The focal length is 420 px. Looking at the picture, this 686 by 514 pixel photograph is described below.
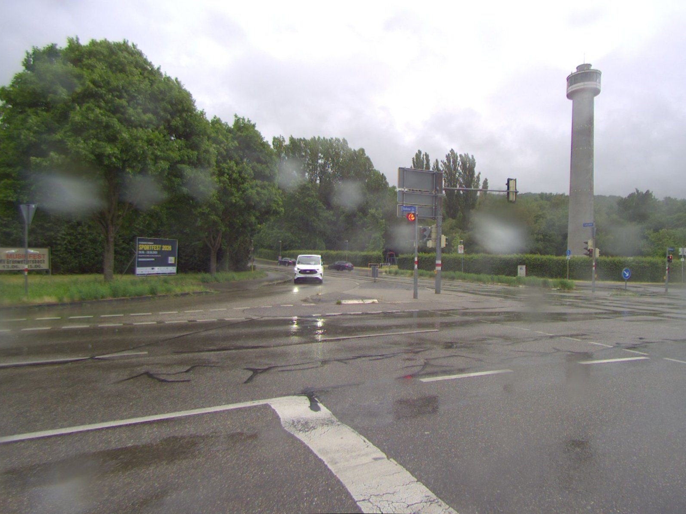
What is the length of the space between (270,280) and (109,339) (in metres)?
9.11

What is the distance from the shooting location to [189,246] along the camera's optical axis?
138 ft

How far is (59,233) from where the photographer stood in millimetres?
37147

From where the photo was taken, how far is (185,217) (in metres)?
32.0

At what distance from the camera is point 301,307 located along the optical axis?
505 inches

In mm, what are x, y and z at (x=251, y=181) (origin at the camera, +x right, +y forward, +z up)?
(-6210, 29092, 4920)

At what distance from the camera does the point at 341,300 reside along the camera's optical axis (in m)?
14.8

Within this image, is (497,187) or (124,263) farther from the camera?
(124,263)

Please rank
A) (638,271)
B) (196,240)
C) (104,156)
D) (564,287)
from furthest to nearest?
(638,271), (196,240), (564,287), (104,156)

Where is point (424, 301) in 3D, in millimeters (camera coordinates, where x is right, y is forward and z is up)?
(3013, 15494, -1578)

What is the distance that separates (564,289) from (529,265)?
22.1 m

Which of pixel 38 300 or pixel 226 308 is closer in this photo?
pixel 226 308

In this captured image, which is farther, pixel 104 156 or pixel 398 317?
pixel 104 156

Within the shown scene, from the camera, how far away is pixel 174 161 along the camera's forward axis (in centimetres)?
2135

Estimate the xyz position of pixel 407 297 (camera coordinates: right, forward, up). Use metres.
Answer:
(2.59, 16.65, -1.53)

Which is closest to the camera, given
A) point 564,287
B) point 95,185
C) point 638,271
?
point 95,185

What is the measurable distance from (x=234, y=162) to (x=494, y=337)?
26808 mm

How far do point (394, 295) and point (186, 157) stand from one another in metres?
13.0

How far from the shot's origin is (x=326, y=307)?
13.3m

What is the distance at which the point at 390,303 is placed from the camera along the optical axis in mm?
14409

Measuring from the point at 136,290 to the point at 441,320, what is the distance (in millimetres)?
13779

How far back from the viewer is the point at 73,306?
46.9 feet

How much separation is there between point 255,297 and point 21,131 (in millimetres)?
12112
